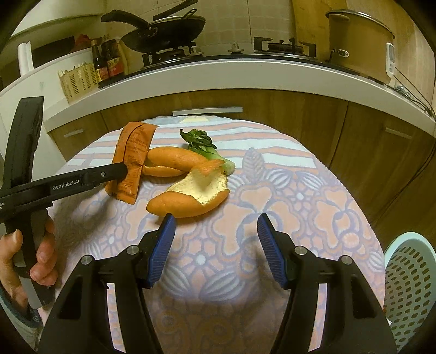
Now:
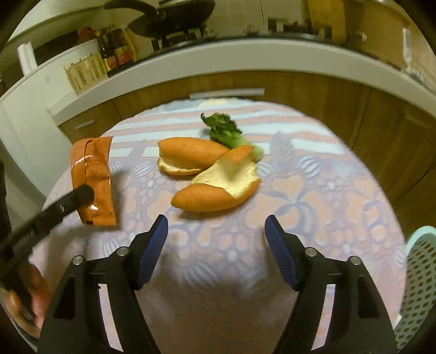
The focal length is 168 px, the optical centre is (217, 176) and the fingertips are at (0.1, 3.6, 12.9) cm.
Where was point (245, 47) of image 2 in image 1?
[229, 65]
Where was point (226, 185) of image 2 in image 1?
[198, 195]
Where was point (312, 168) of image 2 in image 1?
[281, 180]
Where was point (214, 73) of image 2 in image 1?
[197, 90]
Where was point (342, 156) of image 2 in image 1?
[314, 169]
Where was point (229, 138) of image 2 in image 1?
[204, 152]
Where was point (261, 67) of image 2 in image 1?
[241, 86]
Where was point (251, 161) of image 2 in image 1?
[222, 174]
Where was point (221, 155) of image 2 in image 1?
[194, 168]
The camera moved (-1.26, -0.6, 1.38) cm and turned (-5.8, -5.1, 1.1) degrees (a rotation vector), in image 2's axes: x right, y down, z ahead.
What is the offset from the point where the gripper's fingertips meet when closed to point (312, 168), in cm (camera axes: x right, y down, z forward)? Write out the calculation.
Match in image 1: (281, 180)
Lens distortion: too large to triangulate
Depth ≈ 15.4 cm
Right of the camera ≈ 9.8 cm
Down from the camera ≈ -0.9 cm
Offset = (right, down, depth) - fingertips = (9.8, -0.9, 15.4) - (0.1, 3.6, 12.9) = (9.7, -4.5, 2.5) cm
Would the fingertips close on that exact spot? no
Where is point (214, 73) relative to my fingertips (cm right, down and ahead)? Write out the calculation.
Match in image 1: (197, 90)
Lens distortion: too large to triangulate
Depth ≈ 25.9 cm
Right of the camera ≈ -0.5 cm
Down from the camera ≈ -18.6 cm
Offset = (right, down, depth) - fingertips = (-0.5, -18.6, 25.9) - (0.1, 3.6, 12.9) = (-0.6, -22.2, 13.0) cm
Would the fingertips close on that exact spot? no
